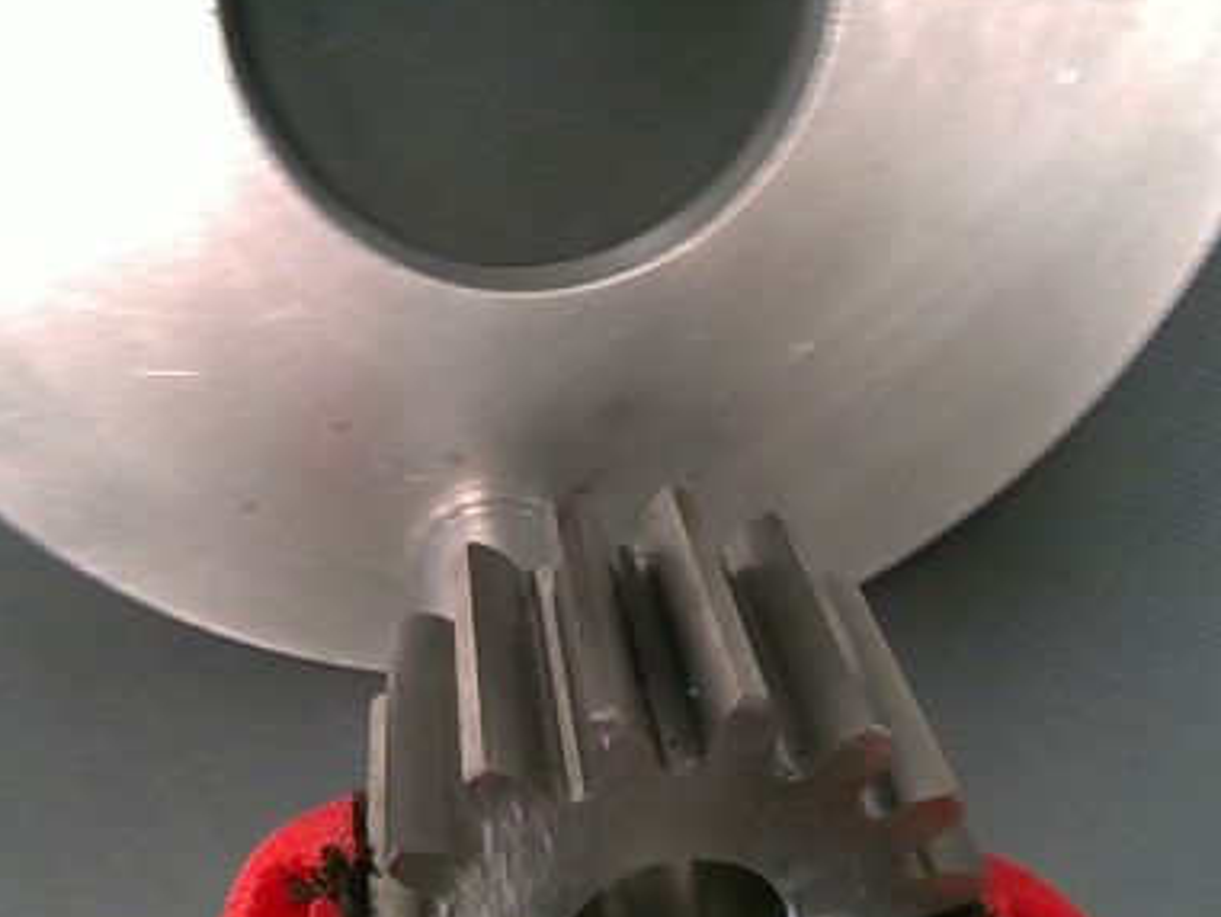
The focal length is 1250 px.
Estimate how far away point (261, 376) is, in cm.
11.2
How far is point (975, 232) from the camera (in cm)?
11.1
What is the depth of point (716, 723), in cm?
7.4
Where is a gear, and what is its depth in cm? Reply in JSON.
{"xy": [668, 816], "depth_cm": 7.7}
